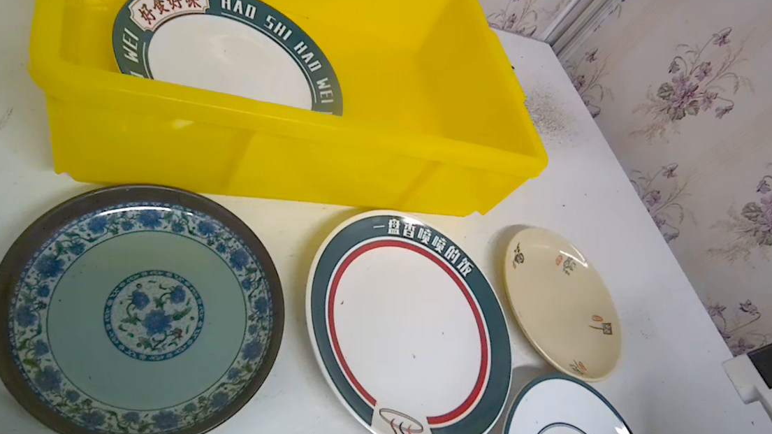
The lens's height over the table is thirty centimetres.
